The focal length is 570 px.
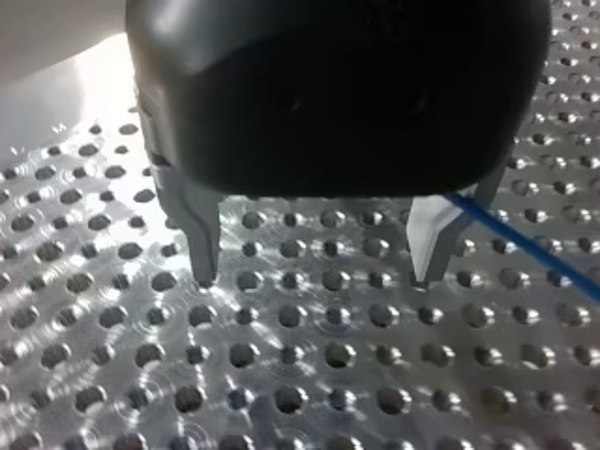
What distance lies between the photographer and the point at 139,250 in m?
0.20

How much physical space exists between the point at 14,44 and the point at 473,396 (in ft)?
0.94

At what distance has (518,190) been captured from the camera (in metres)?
0.21

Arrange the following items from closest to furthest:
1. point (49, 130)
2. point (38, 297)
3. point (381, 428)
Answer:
point (381, 428), point (38, 297), point (49, 130)

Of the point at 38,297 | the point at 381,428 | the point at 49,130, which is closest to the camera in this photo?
the point at 381,428

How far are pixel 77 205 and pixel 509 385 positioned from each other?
161 mm

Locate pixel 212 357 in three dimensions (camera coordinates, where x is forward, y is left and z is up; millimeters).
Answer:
(168, 26, -40)

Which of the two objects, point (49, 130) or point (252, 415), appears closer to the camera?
point (252, 415)

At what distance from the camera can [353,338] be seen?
0.17 metres

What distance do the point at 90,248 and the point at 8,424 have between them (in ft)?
0.21

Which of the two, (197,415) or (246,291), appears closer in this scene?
(197,415)

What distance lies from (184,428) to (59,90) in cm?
18.4

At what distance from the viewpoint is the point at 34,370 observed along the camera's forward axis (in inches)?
6.51

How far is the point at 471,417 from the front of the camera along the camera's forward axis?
15.5cm

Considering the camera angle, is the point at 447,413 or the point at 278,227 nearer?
the point at 447,413

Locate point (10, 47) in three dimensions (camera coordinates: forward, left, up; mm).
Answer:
(303, 155, 95)

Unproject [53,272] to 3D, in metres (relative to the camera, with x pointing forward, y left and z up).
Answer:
(0.191, 0.084, -0.016)

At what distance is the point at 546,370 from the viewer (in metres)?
0.16

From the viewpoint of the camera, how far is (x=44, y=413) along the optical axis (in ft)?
0.51

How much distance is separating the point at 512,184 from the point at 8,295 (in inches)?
7.19

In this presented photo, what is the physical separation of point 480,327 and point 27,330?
14.0 centimetres

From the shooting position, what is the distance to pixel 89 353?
16.9 centimetres

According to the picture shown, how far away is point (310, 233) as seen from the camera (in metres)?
0.20
